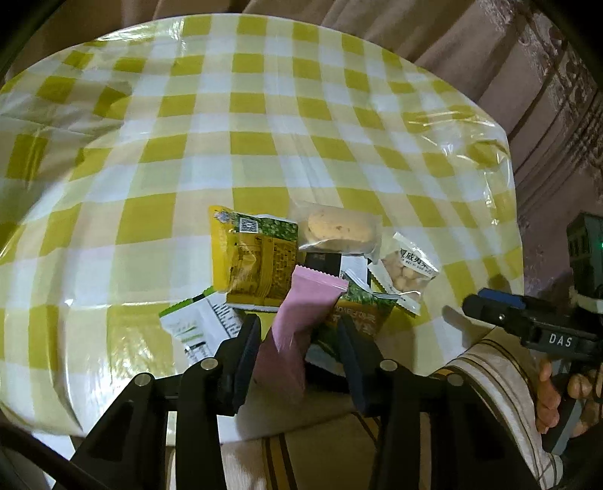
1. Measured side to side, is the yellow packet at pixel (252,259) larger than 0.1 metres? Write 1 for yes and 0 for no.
0
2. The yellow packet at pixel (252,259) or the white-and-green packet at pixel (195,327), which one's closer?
The white-and-green packet
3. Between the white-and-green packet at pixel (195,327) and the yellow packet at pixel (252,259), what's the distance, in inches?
2.3 inches
